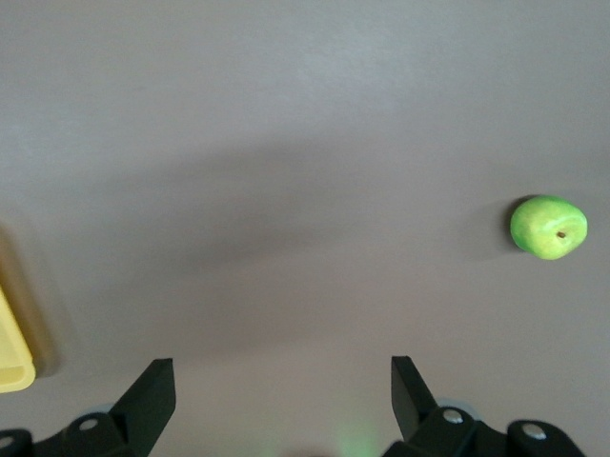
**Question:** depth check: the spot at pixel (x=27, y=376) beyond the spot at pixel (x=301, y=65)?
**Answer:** Yes

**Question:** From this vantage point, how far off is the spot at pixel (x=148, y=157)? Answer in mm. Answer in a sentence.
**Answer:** The spot at pixel (x=148, y=157) is at a depth of 476 mm.

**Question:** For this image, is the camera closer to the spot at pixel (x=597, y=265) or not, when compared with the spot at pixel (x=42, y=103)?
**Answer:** No

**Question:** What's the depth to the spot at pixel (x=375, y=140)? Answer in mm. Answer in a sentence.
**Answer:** The scene depth at the spot at pixel (x=375, y=140) is 474 mm.

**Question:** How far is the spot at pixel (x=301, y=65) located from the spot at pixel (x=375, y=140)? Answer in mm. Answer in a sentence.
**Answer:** The 3D distance between the spot at pixel (x=301, y=65) and the spot at pixel (x=375, y=140) comes to 129 mm.

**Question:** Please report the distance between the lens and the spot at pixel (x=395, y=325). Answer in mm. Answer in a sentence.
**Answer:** The spot at pixel (x=395, y=325) appears at a camera distance of 564 mm.

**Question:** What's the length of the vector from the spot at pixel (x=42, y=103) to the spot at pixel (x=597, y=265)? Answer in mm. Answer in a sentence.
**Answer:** The actual distance between the spot at pixel (x=42, y=103) and the spot at pixel (x=597, y=265) is close to 788 mm.

